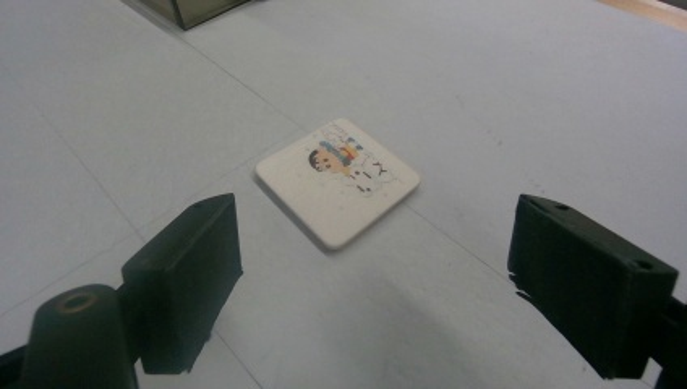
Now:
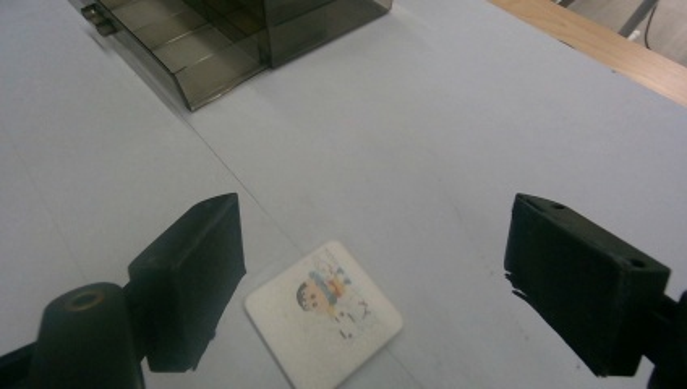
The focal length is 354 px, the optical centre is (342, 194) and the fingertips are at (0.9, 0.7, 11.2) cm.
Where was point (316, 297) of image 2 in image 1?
[329, 160]
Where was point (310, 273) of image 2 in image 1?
[320, 142]
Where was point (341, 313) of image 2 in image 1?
[356, 172]
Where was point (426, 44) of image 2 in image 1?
out of view
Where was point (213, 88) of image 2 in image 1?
[204, 12]
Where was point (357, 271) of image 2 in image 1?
[368, 140]
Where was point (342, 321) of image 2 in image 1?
[358, 178]
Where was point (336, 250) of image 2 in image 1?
[345, 125]
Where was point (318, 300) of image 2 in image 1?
[331, 163]
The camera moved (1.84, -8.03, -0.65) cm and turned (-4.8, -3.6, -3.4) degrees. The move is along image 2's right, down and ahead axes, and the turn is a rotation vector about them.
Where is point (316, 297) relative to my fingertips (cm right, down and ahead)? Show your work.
In image 1: (329, 160)
Lens distortion: small
With the camera's turn undone = (329, 160) rotated by (4.8, 3.6, 3.4) degrees = (354, 130)
Shift in y = 130 − 297 = -167 px
Pixels from centre = 130 − 194 = -64 px
Depth = (focal length × move down − pixels from centre × move ahead) / shift = (354 × (-8.03) − (-64) × (-0.65)) / (-167) = (-2842.62 − 41.6) / (-167) = -2884.22 / (-167) = 17.3 cm
Right of the camera = (x − centre x) × depth / focal length = (316 − 342) × 17.3 / 354 = -1.3 cm
Down from the camera = (y − centre y) × depth / focal length = (297 − 194) × 17.3 / 354 = 5.0 cm
From the fingertips = (right, down, depth) − fingertips = (-1.3, 5.0, 17.3) − (0.9, 0.7, 11.2) = (-2.2, 4.3, 6.1) cm
Between the fingers? no
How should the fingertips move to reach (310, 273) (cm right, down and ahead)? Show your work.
In image 1: (320, 142)
Lens distortion: small
With the camera's turn undone = (320, 142) rotated by (4.8, 3.6, 3.4) degrees = (346, 111)
Shift in y = 111 − 273 = -162 px
Pixels from centre = 111 − 194 = -83 px
Depth = (focal length × move down − pixels from centre × move ahead) / shift = (354 × (-8.03) − (-83) × (-0.65)) / (-162) = (-2842.62 − 53.95) / (-162) = -2896.57 / (-162) = 17.9 cm
Right of the camera = (x − centre x) × depth / focal length = (310 − 342) × 17.9 / 354 = -1.6 cm
Down from the camera = (y − centre y) × depth / focal length = (273 − 194) × 17.9 / 354 = 4.0 cm
From the fingertips = (right, down, depth) − fingertips = (-1.6, 4.0, 17.9) − (0.9, 0.7, 11.2) = (-2.5, 3.3, 6.7) cm
Between the fingers? no
